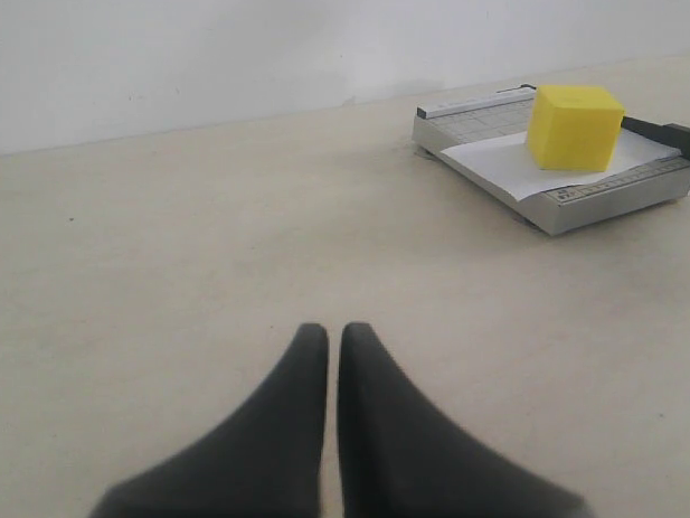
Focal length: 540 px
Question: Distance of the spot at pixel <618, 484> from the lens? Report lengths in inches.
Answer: 11.6 inches

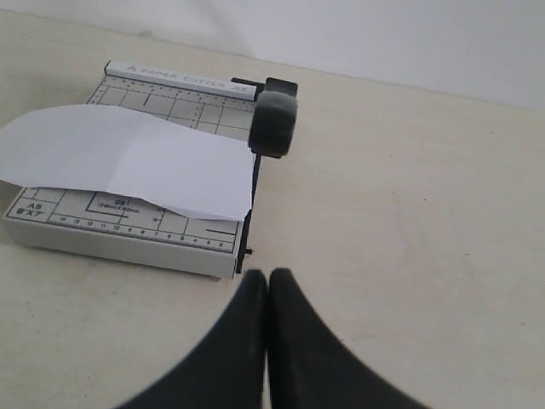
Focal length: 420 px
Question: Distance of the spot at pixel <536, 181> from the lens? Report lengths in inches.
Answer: 19.3 inches

